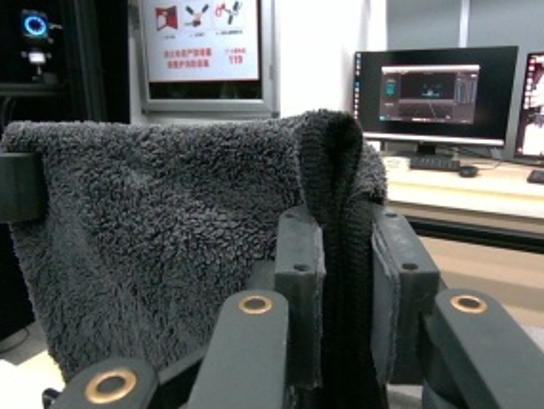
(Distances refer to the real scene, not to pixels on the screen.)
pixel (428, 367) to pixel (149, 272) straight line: 9.2 centimeters
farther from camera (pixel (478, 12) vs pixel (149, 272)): Pixel (478, 12)
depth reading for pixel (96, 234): 14.3 centimeters
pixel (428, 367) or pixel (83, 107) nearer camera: Pixel (428, 367)
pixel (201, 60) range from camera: 152.5 centimeters
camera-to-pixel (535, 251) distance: 84.9 centimeters
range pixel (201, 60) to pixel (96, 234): 149.3 centimeters
